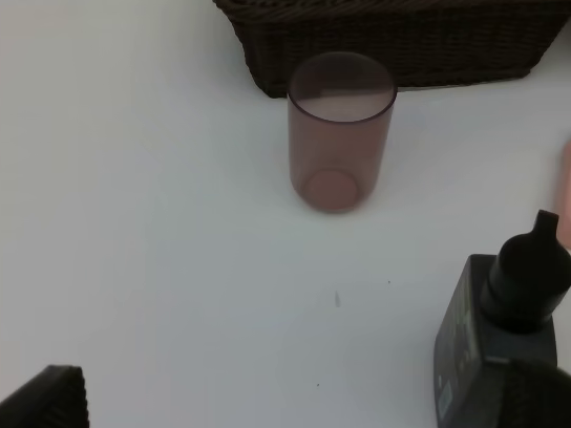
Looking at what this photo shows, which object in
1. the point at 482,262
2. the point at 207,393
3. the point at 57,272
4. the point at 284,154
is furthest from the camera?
the point at 284,154

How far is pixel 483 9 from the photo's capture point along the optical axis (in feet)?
1.50

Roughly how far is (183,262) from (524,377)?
12.88 inches

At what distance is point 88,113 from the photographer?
51.0 centimetres

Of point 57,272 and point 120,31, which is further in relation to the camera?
point 120,31

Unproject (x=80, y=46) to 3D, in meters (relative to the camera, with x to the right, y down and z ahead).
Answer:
(-0.181, -0.148, 0.568)

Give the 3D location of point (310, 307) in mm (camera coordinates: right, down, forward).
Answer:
(15, 58, 392)

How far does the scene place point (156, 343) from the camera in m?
0.38

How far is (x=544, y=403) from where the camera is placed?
3.89 inches

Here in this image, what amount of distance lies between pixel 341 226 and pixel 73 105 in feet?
0.80

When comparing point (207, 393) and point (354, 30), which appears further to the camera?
point (354, 30)

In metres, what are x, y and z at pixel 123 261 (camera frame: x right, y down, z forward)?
(-0.106, 0.031, 0.415)

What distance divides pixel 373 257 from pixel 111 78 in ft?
0.91

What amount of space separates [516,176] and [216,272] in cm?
22.7

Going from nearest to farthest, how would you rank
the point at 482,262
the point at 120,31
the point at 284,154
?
the point at 482,262 → the point at 284,154 → the point at 120,31

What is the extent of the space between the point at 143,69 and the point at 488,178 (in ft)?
0.97

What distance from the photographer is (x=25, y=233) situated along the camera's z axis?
1.411 feet

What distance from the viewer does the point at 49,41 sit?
572mm

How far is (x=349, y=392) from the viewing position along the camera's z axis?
0.36 metres

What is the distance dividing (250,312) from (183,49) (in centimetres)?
27.8

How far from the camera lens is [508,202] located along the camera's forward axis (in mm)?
448

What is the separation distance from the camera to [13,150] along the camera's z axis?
483 mm

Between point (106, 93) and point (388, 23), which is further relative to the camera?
point (106, 93)
